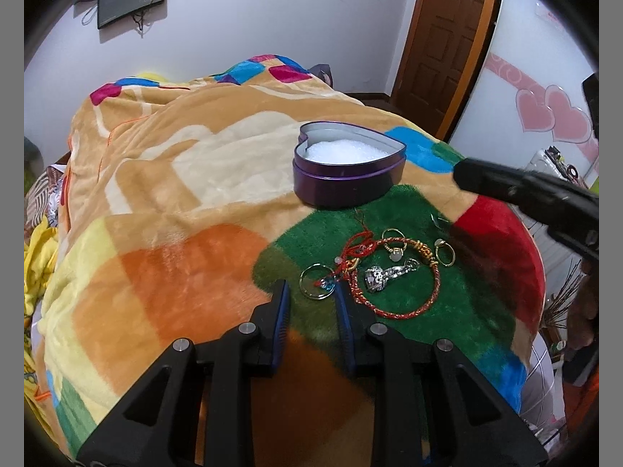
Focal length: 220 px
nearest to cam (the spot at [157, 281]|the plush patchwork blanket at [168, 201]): the spot at [157, 281]
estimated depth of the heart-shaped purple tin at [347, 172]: 14.3 centimeters
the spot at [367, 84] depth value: 169.4 centimeters
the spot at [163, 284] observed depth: 9.8 centimeters
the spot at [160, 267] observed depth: 11.1 centimeters
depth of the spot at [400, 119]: 28.7 centimeters
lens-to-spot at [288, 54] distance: 115.5 centimeters
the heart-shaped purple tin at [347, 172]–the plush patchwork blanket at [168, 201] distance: 14.9 centimeters
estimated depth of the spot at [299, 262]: 13.6 centimeters
